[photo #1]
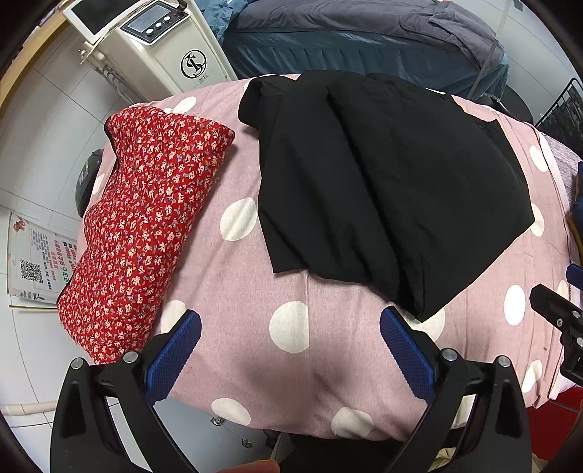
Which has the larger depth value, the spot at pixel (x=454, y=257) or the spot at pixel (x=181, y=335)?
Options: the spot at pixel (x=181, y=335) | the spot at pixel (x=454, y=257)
the spot at pixel (x=454, y=257)
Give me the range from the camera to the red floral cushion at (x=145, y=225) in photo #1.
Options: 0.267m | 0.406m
0.267m
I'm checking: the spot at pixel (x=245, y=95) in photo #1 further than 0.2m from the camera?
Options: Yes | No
Yes
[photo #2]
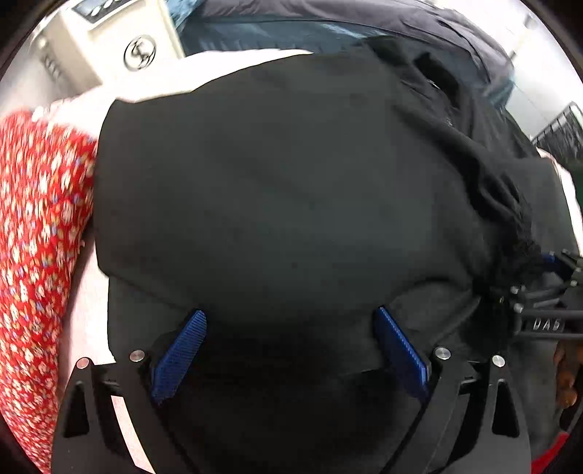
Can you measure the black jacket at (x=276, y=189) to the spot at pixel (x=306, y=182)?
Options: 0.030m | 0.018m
0.018m
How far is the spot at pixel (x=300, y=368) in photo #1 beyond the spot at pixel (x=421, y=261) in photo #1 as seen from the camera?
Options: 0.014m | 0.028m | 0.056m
0.056m
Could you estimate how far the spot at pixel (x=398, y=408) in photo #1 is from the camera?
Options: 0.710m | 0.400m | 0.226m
0.226m
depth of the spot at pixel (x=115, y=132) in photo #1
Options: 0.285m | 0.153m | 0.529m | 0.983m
0.285m
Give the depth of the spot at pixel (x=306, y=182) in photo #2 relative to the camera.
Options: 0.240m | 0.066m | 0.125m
0.125m
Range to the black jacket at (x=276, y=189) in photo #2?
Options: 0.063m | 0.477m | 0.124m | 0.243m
0.124m
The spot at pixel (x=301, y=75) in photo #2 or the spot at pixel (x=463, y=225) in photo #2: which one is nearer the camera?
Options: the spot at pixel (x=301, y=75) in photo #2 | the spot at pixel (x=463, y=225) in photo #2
the spot at pixel (x=463, y=225) in photo #2
